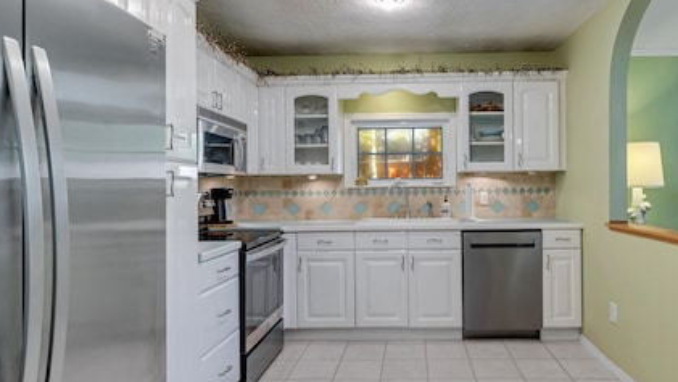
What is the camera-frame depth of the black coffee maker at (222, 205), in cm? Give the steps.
Edges: (221, 187), (221, 223)
True size parallel to the image plane ~ 27.6 cm
Apparent size = 223 - 187 = 36 px
Focal length ~ 420 px
Depth = focal length * true size / apparent size = 420 * 27.6 / 36 = 322.0 cm
